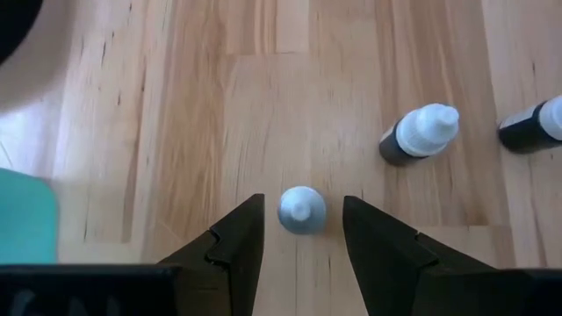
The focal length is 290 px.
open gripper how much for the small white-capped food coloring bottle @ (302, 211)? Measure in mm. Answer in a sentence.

To fit around the small white-capped food coloring bottle @ (302, 211), the fingers should spread 18 mm.

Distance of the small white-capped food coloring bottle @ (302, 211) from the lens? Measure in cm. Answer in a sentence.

Relative to the camera, the small white-capped food coloring bottle @ (302, 211) sits at a depth of 10.3 cm.

